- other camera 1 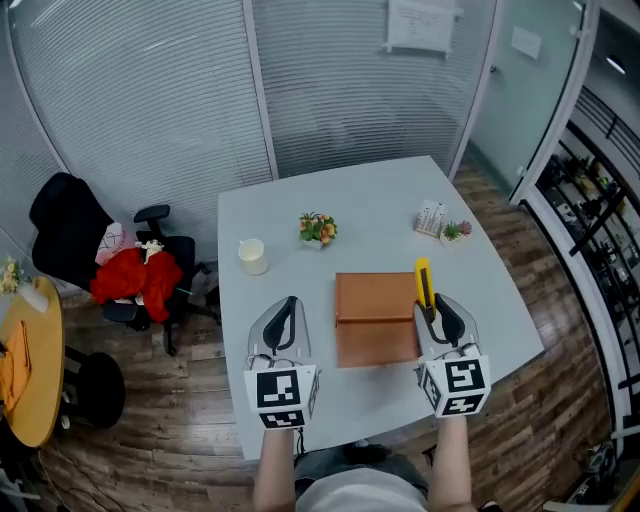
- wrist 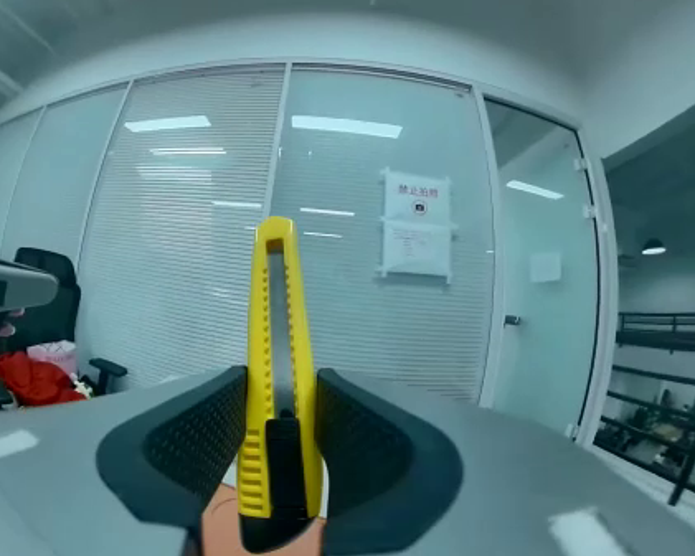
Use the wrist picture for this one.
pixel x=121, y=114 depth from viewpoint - 91.1 cm
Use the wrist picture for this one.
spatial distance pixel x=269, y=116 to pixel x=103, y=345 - 145.6 cm
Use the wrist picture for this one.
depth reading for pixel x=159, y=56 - 94.3 cm
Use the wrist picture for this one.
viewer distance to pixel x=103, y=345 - 87.4 cm
